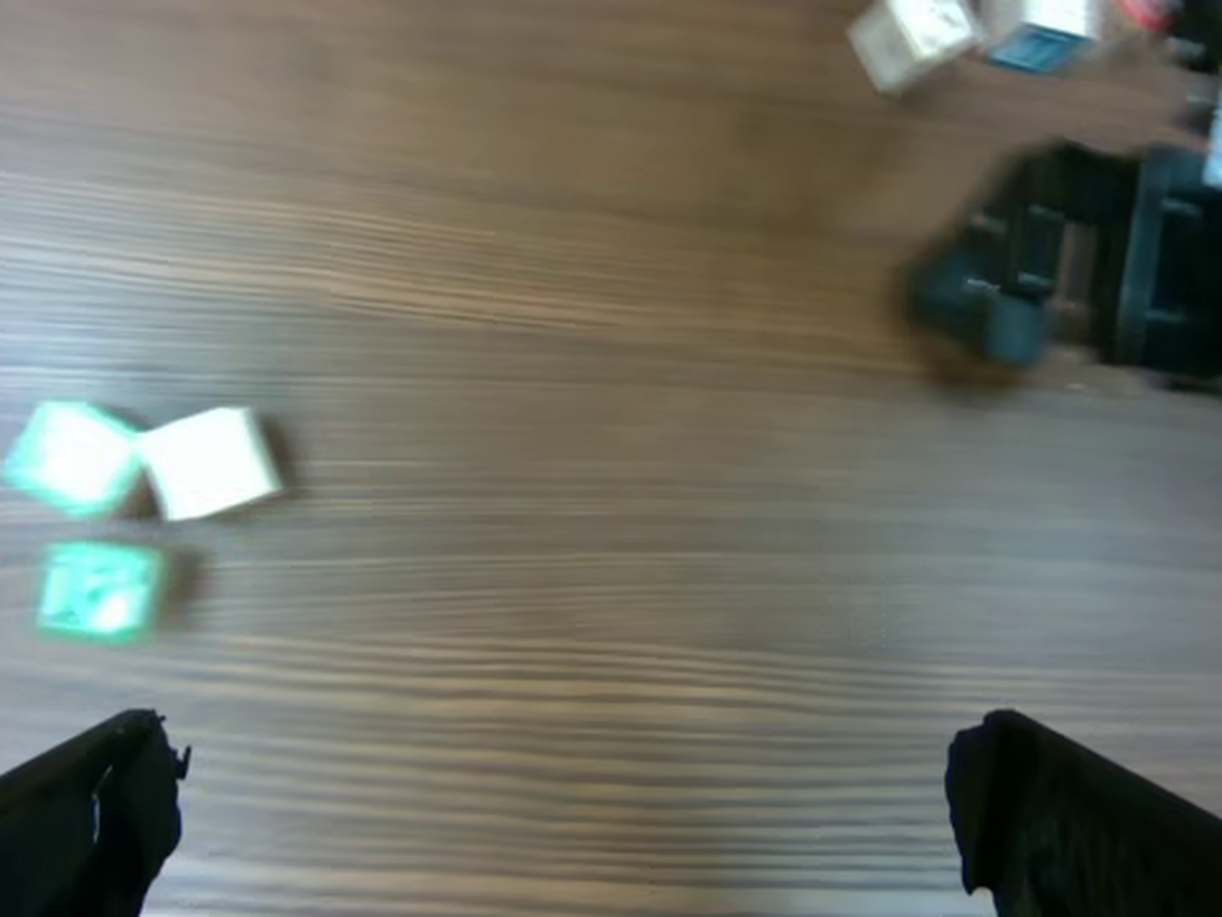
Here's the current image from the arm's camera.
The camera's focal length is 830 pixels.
What depth does the camera see the pale whitish block at 204,454 at (cm)? Number only.
Answer: 26.5
Estimate the pale whitish block at 204,454's real width, not how big it looks in the image. [cm] Number only.
Answer: 3.6
Range to the green-faced cube at 75,467 (cm)? Number only.
Answer: 25.7
